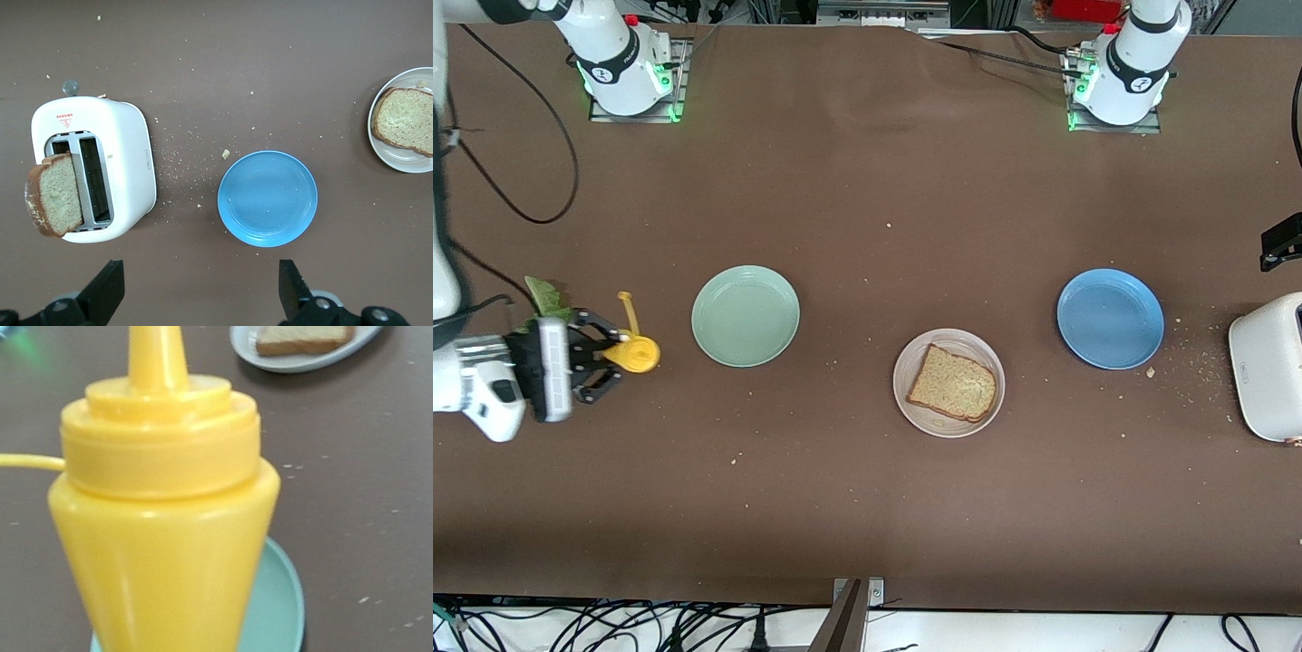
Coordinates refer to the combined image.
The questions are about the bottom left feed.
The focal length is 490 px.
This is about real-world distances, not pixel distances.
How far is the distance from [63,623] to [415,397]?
1.375ft

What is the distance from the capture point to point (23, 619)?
0.534 m

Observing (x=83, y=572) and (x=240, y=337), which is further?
(x=240, y=337)

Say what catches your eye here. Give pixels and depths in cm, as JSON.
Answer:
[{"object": "green plate", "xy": [277, 642], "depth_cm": 38.2}, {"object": "bottle", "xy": [159, 588], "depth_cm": 8.3}]

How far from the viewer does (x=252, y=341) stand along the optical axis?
1.953ft

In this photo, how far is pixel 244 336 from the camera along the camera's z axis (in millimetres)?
602

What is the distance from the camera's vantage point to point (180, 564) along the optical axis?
8.2 centimetres

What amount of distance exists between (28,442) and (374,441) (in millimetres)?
504

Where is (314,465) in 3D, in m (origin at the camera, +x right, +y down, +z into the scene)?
(0.096, -0.022, 0.474)

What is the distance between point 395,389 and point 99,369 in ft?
1.496

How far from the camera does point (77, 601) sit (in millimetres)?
514

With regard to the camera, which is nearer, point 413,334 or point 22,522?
point 413,334

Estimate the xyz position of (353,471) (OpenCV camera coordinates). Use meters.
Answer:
(0.126, -0.015, 0.450)

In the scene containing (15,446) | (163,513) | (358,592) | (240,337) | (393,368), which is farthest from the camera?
(15,446)

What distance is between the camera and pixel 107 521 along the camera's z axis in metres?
0.080

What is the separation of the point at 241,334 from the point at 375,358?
17.0 centimetres

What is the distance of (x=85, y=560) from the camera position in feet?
0.279

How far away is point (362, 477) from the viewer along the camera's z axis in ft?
1.453
